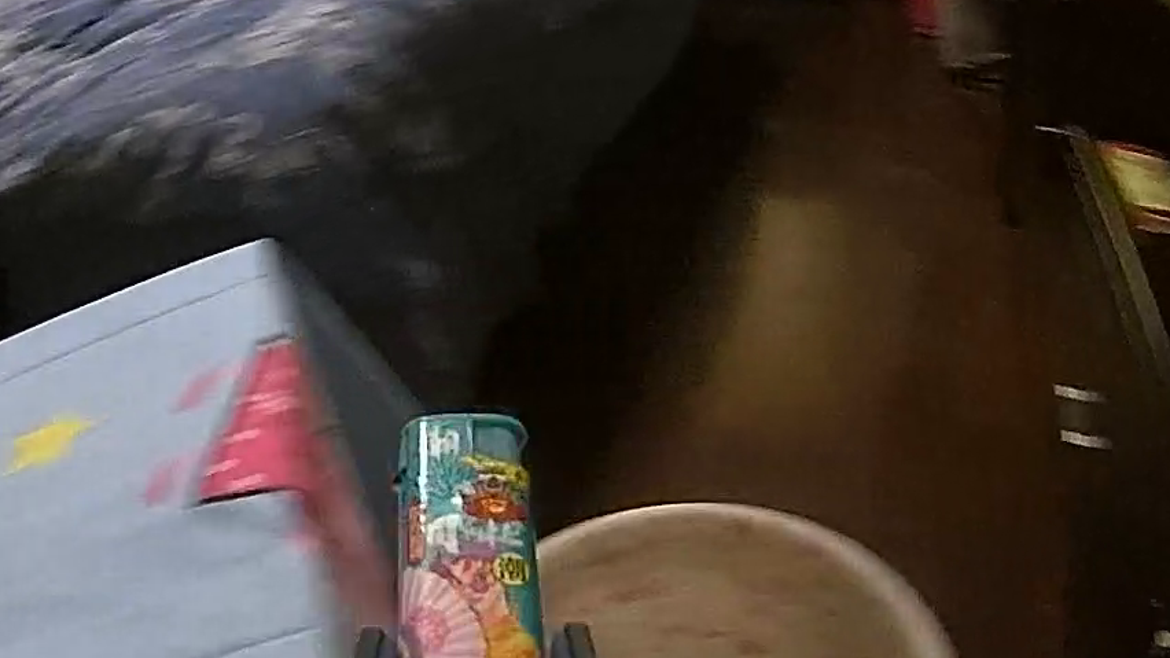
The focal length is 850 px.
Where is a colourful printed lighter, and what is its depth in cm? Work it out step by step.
Pixel: (475, 647)
Endpoints: (397, 643), (544, 636)
Size in pixels = √((544 − 397)² + (643 − 636)²) = 147 px
True size ≈ 2.1 cm
Distance = focal length × true size / size in pixels = 850 × 2.1 / 147 = 12.1 cm
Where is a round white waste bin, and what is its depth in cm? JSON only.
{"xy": [819, 624], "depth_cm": 36.8}
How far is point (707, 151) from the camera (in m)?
1.584
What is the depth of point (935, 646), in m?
0.290
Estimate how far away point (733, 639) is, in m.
0.415
